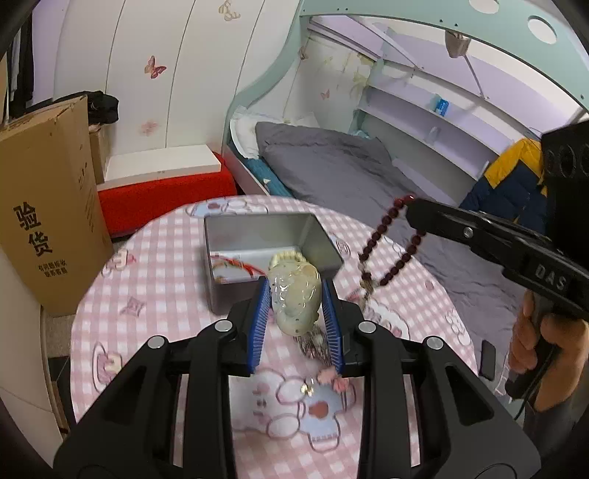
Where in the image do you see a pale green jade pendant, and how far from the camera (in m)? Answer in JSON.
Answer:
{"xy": [294, 299], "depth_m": 0.115}

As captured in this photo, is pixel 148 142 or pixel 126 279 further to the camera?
pixel 148 142

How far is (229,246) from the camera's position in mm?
286

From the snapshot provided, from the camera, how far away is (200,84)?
1011 millimetres

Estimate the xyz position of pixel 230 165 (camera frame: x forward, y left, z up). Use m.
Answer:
(1.310, 0.396, 0.372)

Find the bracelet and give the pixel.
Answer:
[389, 254]

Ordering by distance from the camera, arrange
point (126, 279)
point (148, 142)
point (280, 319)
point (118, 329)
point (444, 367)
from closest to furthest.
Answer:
point (444, 367) → point (280, 319) → point (118, 329) → point (126, 279) → point (148, 142)

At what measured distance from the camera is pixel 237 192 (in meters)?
1.288

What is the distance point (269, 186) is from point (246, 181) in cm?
20.2

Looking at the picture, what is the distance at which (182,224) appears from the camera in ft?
1.004

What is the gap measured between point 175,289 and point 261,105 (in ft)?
4.559

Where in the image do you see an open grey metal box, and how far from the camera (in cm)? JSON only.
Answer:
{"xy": [264, 239], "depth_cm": 30.2}

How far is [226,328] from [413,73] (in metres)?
1.998

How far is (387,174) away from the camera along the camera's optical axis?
1.324m

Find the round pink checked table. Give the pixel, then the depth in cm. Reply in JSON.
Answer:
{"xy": [155, 287], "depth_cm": 21.9}

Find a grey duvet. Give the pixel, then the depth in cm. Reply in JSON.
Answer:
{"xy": [332, 165], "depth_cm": 116.8}

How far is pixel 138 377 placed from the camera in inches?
1.85

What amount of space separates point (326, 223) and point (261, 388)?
30.2cm

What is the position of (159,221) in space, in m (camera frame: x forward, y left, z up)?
(0.295, 0.202, 0.007)

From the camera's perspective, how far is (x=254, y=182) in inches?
43.24

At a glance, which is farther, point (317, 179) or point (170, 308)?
point (317, 179)

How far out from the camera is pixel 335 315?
0.286 ft
